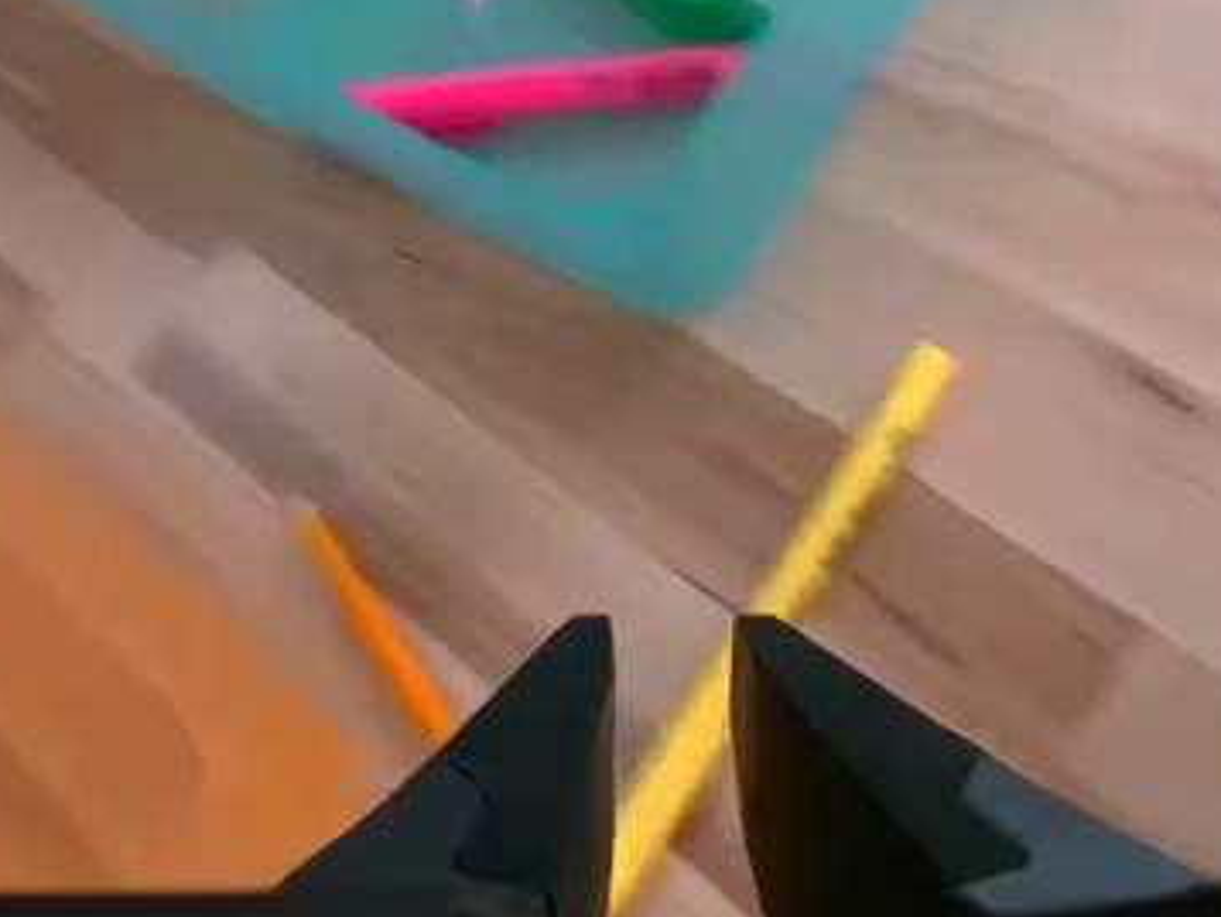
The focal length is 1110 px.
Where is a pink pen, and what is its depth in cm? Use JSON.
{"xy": [463, 104], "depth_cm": 27.5}
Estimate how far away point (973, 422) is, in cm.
22.3
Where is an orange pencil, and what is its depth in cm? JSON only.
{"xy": [371, 621], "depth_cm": 24.5}
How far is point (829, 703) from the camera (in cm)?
8.4
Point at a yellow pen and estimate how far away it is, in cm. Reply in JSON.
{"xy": [682, 757], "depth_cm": 21.3}
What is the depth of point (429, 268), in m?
0.273
